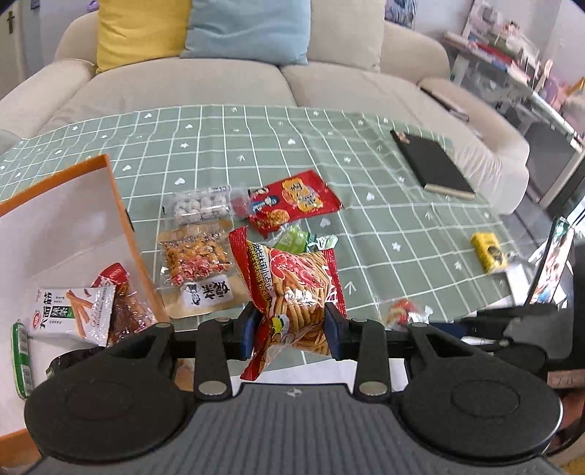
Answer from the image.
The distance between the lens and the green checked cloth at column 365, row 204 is 39.7 centimetres.
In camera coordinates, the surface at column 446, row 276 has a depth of 33.8 centimetres.
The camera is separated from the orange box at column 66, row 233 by 22.5 centimetres.
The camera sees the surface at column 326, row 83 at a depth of 70.7 centimetres.
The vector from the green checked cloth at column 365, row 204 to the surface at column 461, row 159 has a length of 56.5 centimetres.
